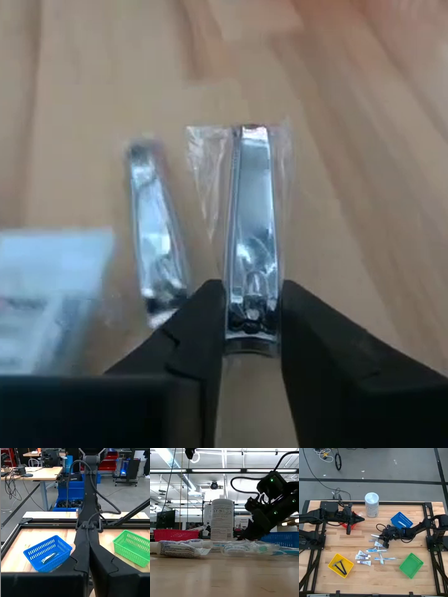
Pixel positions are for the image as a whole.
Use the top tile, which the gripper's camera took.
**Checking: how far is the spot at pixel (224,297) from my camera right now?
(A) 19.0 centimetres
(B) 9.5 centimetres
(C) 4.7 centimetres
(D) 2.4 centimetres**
B

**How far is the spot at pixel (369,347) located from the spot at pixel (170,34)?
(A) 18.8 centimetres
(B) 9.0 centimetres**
A

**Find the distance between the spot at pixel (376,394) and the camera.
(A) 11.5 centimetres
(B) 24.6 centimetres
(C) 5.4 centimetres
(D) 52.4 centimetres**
C

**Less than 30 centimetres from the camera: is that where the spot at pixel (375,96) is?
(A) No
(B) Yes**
B

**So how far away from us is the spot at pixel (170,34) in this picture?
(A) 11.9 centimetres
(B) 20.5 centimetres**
B

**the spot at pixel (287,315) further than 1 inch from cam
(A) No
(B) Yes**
B

